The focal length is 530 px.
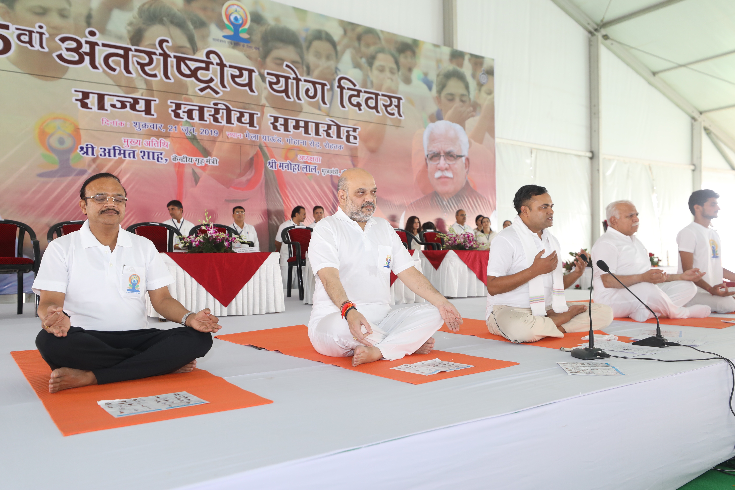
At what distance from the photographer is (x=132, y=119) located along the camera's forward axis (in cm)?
662

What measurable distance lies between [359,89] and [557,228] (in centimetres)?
552

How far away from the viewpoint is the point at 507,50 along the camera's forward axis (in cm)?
1053

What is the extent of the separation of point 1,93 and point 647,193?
1324cm

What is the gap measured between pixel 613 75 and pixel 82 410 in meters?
13.4

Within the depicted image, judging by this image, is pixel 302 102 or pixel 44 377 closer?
pixel 44 377

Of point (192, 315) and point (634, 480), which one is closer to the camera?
point (634, 480)

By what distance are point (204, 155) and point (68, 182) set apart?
5.45 ft

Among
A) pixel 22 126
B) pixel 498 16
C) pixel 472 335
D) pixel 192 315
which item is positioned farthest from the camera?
pixel 498 16

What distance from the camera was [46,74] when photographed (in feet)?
20.1

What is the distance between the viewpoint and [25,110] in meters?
6.02

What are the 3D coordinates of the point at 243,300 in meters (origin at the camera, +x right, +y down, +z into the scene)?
(-1.11, 0.50, 4.74)

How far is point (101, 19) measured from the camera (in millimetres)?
6461

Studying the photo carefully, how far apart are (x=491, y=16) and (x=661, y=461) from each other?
32.5 ft

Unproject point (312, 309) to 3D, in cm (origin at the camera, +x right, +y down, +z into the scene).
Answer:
(-29, 34, 281)

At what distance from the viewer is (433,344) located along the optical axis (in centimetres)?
272

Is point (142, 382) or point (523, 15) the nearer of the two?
point (142, 382)

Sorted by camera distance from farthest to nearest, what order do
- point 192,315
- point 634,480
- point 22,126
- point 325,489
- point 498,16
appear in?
point 498,16 → point 22,126 → point 192,315 → point 634,480 → point 325,489

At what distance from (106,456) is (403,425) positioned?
0.77m

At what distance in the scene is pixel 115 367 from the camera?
206 cm

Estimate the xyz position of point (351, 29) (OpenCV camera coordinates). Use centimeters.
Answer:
(-25, -342, 841)

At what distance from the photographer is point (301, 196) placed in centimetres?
784

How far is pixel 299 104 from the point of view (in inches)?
311
